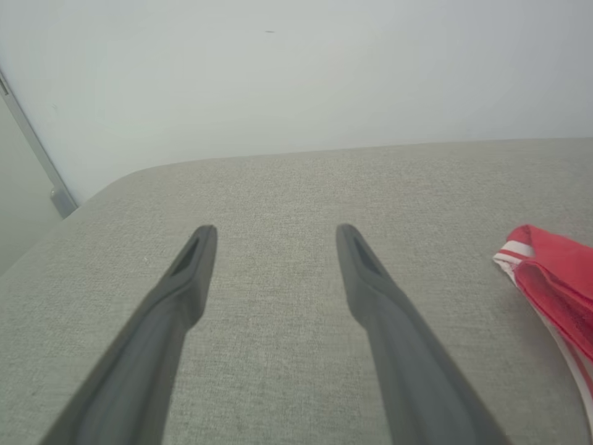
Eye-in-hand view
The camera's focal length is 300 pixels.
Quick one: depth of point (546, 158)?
35.9 cm

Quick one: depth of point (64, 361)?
21.6 cm

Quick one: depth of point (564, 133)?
58.8 cm

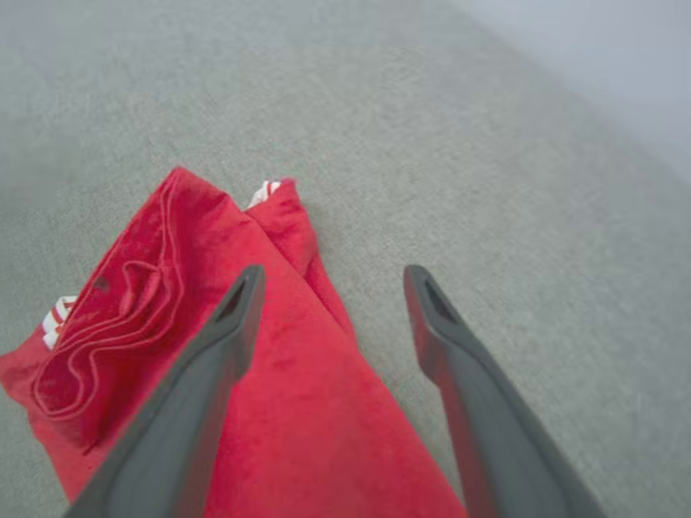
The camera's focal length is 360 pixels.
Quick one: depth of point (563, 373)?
19.1 cm

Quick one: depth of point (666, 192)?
26.7 cm

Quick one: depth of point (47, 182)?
24.0 cm

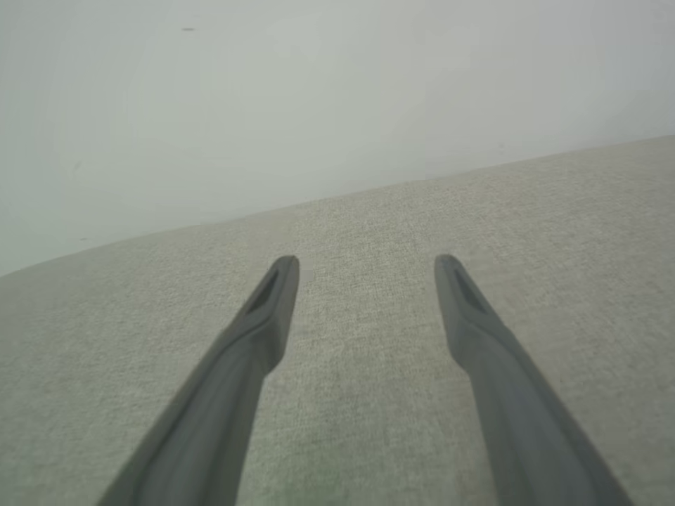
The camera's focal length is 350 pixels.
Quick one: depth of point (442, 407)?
13.0 cm

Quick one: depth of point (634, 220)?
19.0 cm

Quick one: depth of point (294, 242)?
27.5 cm

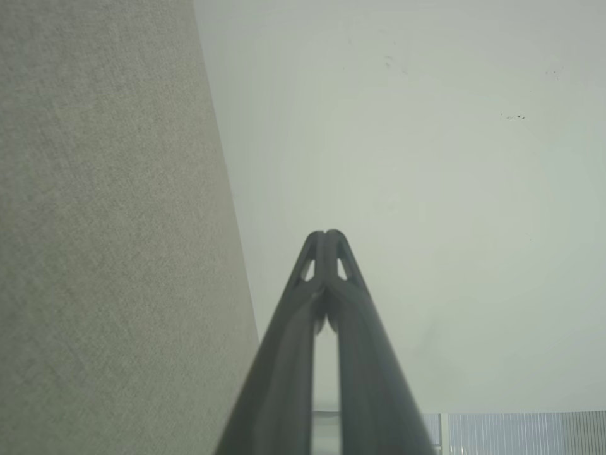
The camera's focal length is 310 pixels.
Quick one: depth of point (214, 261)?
35.0 cm

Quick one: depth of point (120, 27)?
19.8 cm

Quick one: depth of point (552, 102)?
46.3 cm

